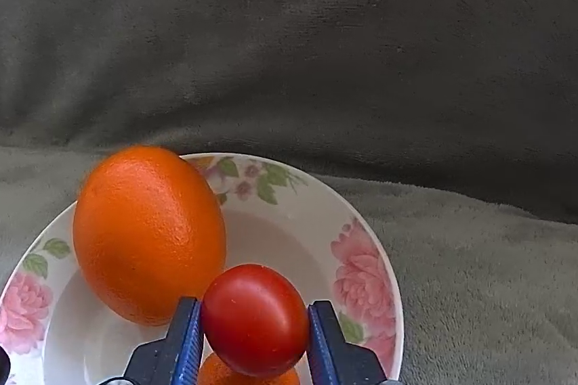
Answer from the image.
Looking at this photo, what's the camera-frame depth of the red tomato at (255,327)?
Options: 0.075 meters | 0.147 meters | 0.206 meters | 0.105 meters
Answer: 0.105 meters
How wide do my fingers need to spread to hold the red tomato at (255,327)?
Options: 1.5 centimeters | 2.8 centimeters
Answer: 2.8 centimeters
